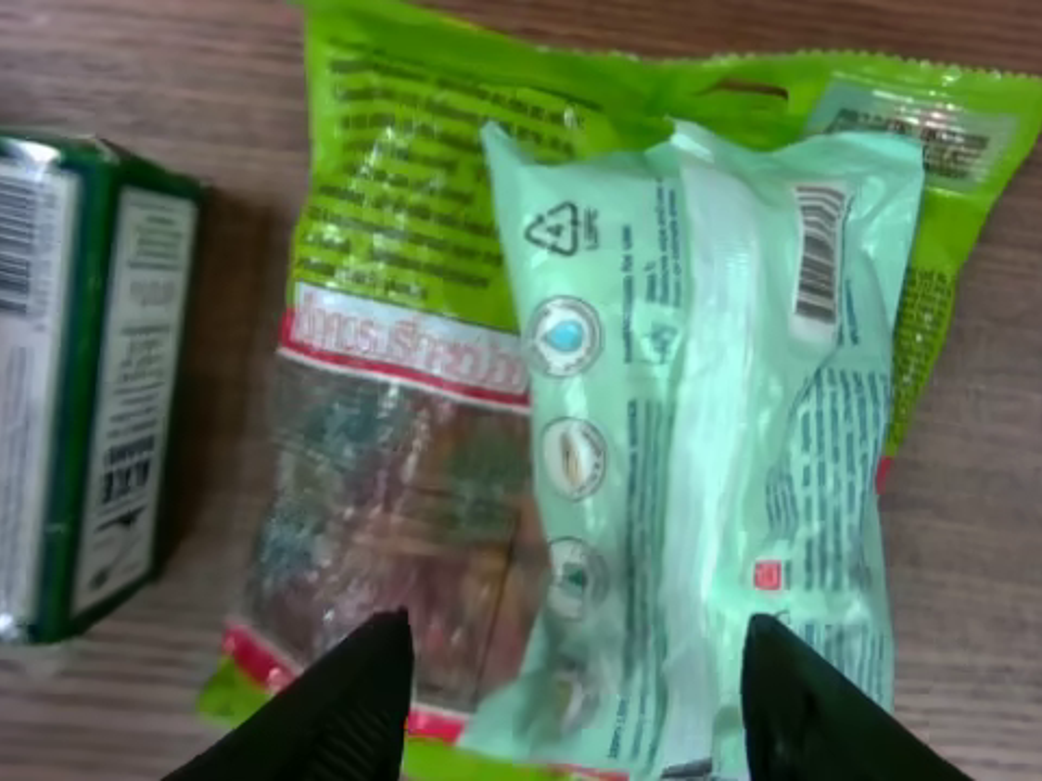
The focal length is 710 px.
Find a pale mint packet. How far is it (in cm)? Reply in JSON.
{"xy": [691, 434], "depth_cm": 11.0}
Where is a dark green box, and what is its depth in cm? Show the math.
Location: (64, 391)
Endpoints: (46, 640), (85, 138)
Apparent size = √((85 − 46)² + (640 − 138)²) = 504 px
True size ≈ 9.2 cm
Distance = focal length × true size ÷ apparent size = 710 × 9.2 ÷ 504 = 13.0 cm
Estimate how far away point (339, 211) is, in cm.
13.0
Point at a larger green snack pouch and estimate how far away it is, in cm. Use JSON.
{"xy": [398, 259], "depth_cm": 13.1}
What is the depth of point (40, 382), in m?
0.12
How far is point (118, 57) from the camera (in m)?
0.15
